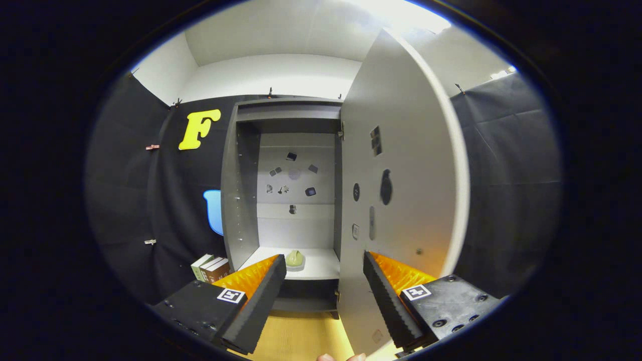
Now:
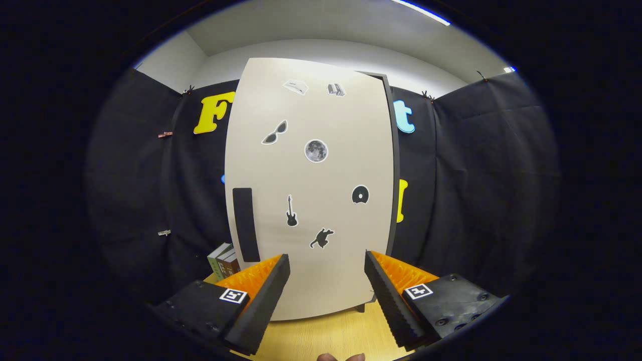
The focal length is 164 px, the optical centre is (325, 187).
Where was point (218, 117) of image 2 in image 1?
[202, 135]
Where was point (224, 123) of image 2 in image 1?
[208, 140]
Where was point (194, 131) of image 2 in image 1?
[179, 147]
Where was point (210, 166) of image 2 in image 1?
[193, 182]
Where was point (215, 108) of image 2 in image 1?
[200, 125]
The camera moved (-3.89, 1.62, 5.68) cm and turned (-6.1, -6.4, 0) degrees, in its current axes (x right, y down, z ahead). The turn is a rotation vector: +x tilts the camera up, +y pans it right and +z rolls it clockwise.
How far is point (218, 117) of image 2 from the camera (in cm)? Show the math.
In image 1: (202, 135)
Lens distortion: too large to triangulate
Depth ≈ 73.1 cm
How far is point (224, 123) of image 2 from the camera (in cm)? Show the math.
In image 1: (208, 140)
Lens distortion: too large to triangulate
Depth ≈ 73.8 cm
